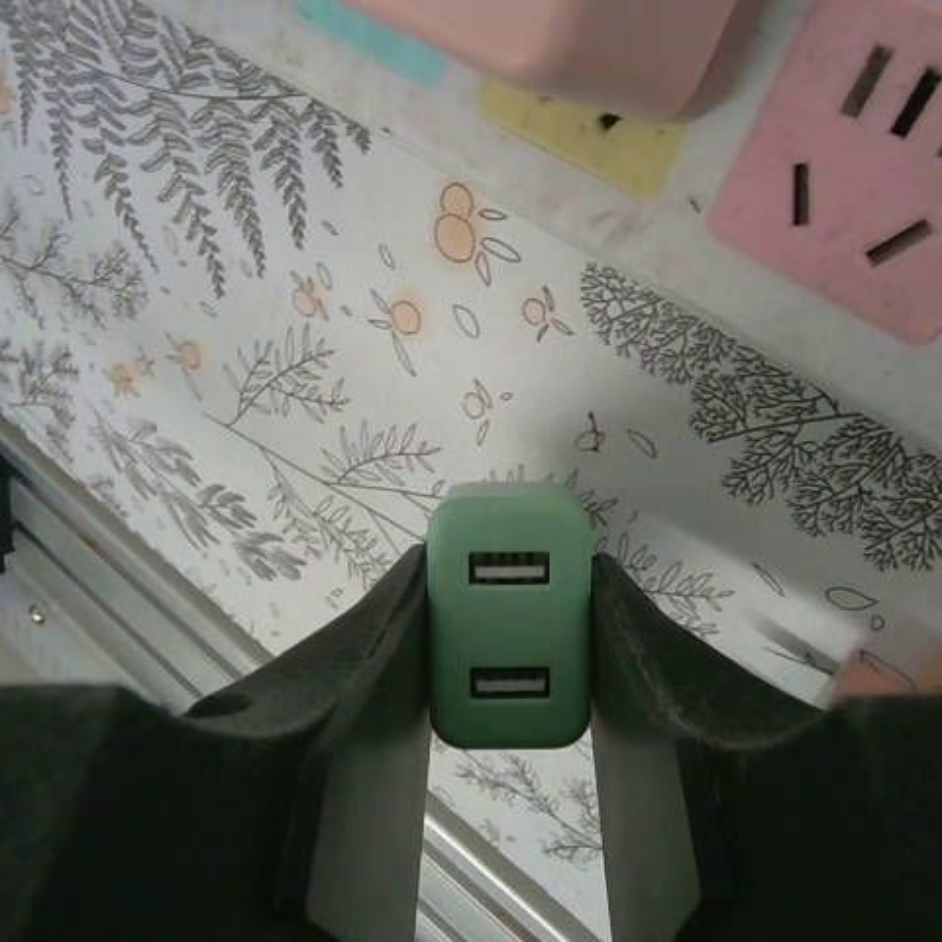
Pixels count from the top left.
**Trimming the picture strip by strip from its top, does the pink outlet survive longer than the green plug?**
no

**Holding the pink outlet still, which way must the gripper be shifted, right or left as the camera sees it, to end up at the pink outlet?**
right

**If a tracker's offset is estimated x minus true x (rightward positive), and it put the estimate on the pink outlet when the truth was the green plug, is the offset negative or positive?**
positive

